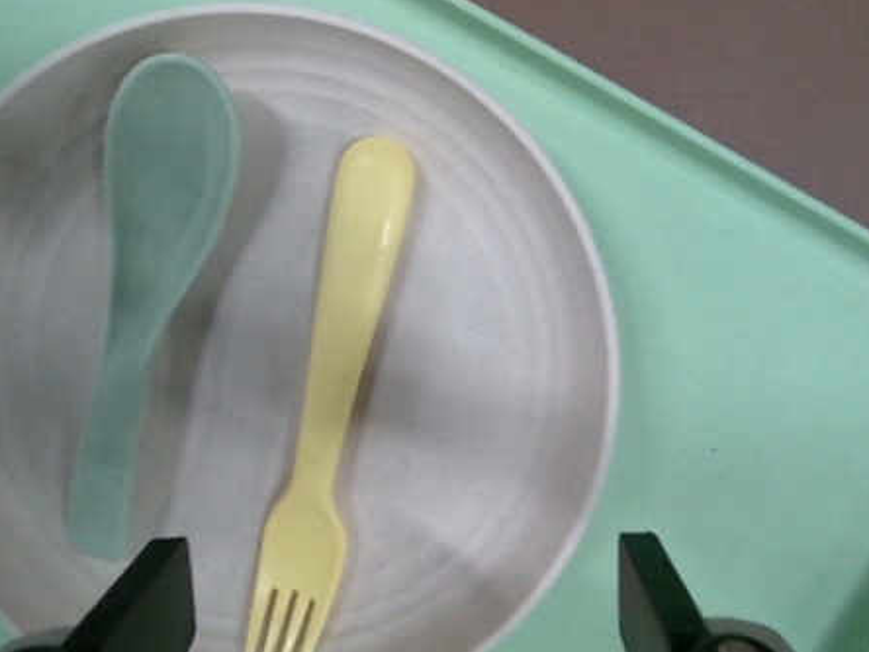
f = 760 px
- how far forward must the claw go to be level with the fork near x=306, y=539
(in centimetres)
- 5.9 cm
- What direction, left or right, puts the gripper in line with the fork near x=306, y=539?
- Left
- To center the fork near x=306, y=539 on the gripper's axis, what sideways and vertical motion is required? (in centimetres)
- 3.3 cm to the left and 2.5 cm down
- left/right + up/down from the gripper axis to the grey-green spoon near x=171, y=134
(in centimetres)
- 6.6 cm to the left and 9.4 cm up
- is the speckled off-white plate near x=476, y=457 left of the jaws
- Nope
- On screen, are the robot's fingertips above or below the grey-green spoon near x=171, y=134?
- Below
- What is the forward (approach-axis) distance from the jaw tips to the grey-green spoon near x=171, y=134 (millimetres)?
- 53 mm
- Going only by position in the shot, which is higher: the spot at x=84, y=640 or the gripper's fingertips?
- The gripper's fingertips
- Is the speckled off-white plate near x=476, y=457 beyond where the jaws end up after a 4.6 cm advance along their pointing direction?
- Yep
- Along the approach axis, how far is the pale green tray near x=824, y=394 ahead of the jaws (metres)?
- 0.063 m
